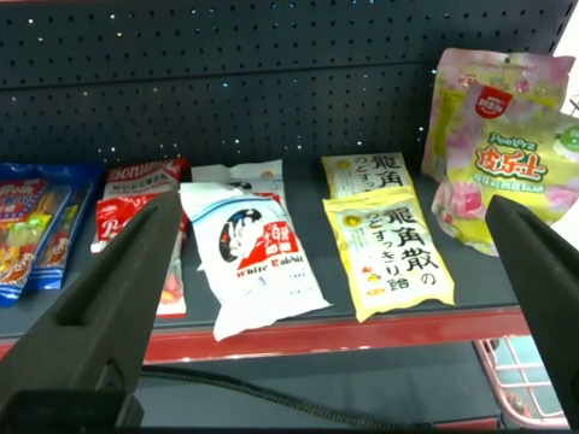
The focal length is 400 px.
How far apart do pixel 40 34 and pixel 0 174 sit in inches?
8.72

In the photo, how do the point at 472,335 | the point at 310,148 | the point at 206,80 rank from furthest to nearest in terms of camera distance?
the point at 310,148
the point at 206,80
the point at 472,335

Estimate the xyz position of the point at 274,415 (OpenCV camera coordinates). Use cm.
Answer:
(-2.6, 35.0, 69.5)

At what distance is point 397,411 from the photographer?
716mm

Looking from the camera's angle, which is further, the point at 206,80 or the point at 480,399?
the point at 480,399

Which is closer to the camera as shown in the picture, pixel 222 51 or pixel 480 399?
pixel 222 51

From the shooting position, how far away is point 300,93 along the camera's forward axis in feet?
1.79

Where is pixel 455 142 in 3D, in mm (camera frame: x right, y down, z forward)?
(197, -88, 462)

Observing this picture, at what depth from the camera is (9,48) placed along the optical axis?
0.50 m

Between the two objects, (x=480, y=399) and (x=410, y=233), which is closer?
(x=410, y=233)

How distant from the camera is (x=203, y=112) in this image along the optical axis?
563mm

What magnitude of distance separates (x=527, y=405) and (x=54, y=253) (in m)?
0.83

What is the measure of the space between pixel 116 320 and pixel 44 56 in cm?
54.3

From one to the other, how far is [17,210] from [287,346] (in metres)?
0.40

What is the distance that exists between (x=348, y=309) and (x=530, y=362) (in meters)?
0.56

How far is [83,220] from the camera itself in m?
0.56

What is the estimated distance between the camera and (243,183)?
0.56m

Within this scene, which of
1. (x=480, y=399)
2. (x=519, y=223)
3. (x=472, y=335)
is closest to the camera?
(x=519, y=223)

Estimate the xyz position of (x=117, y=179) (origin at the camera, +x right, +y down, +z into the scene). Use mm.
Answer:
(-251, -56, 593)

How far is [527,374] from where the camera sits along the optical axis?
0.76 meters

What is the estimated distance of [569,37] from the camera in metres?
0.55

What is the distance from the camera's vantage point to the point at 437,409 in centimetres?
71.5

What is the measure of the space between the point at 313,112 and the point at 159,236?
19.26 inches
